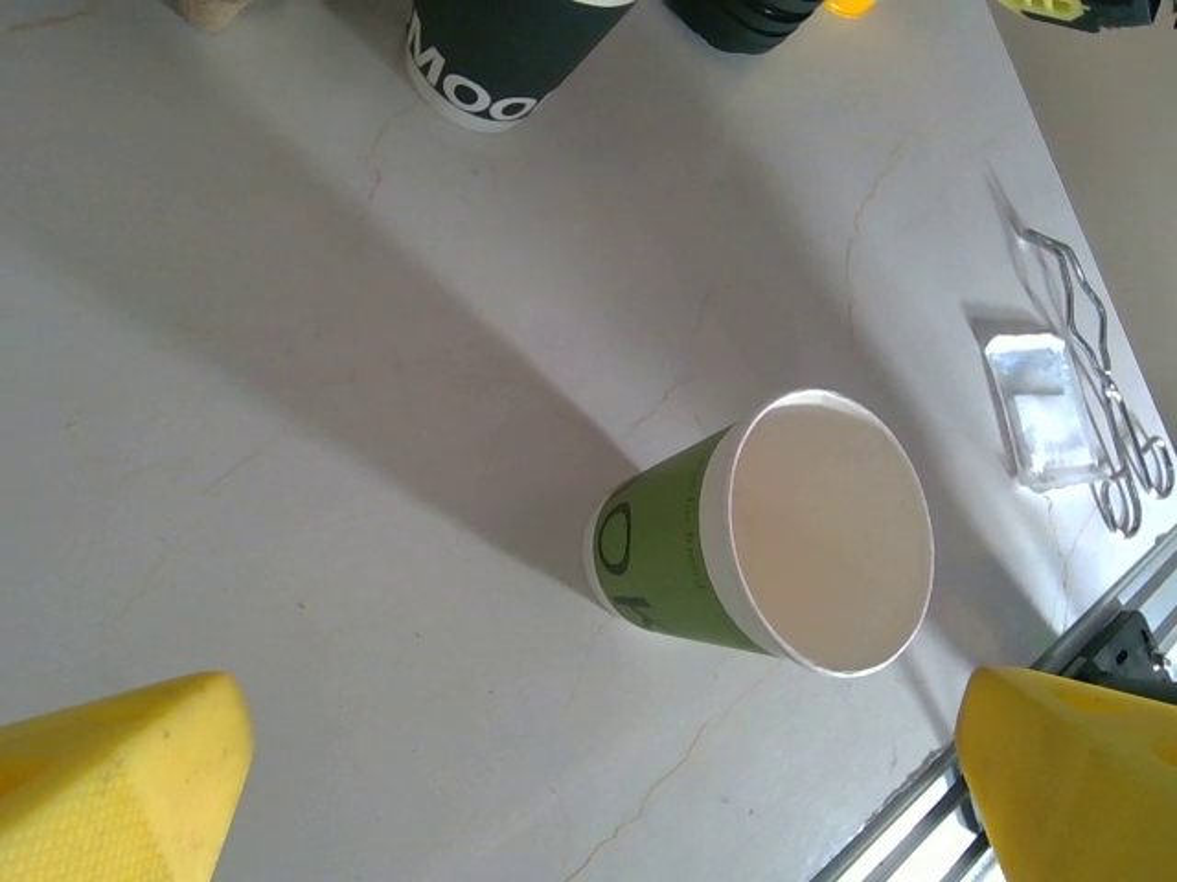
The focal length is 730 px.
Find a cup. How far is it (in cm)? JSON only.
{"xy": [778, 537], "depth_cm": 27.4}
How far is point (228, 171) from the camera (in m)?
0.263
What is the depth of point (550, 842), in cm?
26.7
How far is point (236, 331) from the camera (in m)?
0.253
